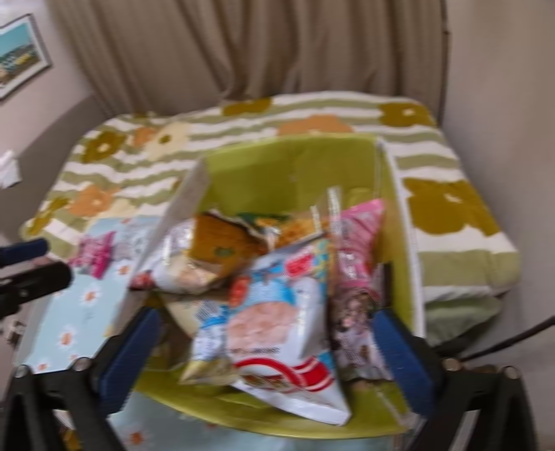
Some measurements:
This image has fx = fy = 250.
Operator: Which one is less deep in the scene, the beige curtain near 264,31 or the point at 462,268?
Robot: point at 462,268
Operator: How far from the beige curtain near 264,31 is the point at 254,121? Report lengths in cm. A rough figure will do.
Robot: 51
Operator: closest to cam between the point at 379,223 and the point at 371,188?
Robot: point at 379,223
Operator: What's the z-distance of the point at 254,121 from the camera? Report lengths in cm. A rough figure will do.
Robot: 107
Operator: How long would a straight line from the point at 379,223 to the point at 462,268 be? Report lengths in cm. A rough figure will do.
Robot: 30
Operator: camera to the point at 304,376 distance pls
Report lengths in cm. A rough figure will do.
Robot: 14
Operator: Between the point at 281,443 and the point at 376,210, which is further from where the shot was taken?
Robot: point at 376,210
